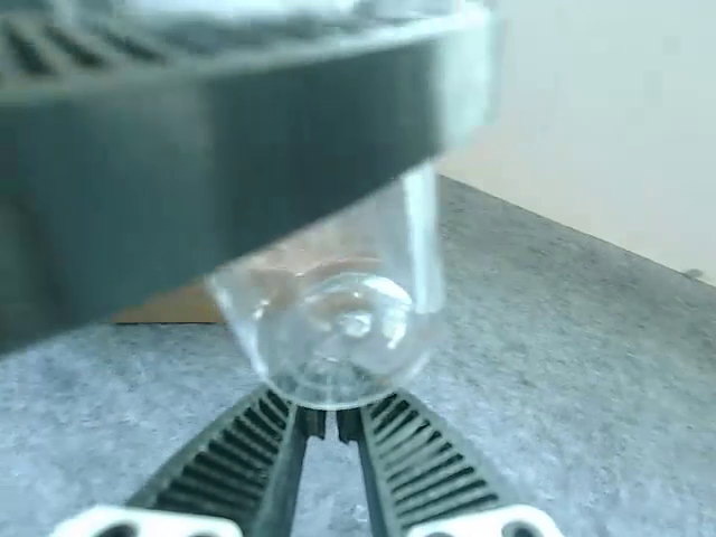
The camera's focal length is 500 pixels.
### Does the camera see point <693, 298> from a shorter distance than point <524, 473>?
no

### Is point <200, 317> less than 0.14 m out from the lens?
no

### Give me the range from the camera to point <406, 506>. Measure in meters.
The range from the camera to point <406, 506> is 0.082 m.

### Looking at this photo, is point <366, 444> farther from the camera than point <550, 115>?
no

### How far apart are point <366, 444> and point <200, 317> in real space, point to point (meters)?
Point <366, 444> and point <200, 317> sit about 0.210 m from each other.

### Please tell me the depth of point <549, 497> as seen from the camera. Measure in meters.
The z-distance from the camera to point <549, 497> is 0.234 m.

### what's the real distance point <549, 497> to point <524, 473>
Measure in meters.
Point <549, 497> and point <524, 473> sit about 0.014 m from each other.

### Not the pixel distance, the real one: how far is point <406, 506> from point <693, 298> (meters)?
From point <406, 506> to point <693, 298> it is 0.388 m.

